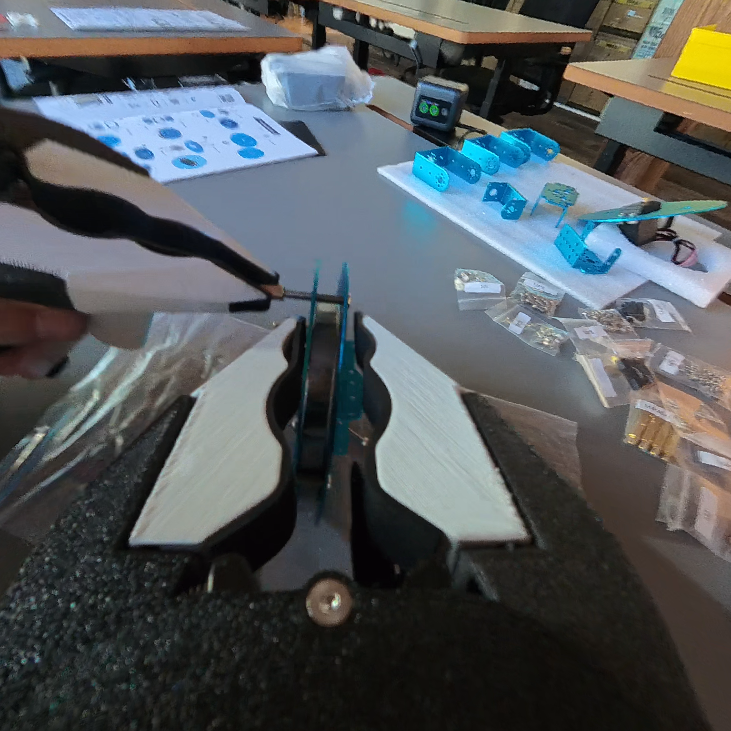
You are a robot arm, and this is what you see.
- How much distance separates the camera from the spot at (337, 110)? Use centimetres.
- The camera is 63.7 centimetres from the spot at (337, 110).
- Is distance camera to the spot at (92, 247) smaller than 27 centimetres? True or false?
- true
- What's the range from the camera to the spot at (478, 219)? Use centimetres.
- I'd estimate 43.7 centimetres.
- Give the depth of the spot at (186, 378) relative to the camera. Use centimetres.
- Around 24.6 centimetres.
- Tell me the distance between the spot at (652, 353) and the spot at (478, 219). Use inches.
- roughly 8.5 inches
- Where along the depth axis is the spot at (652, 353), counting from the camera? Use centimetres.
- 32.8 centimetres.
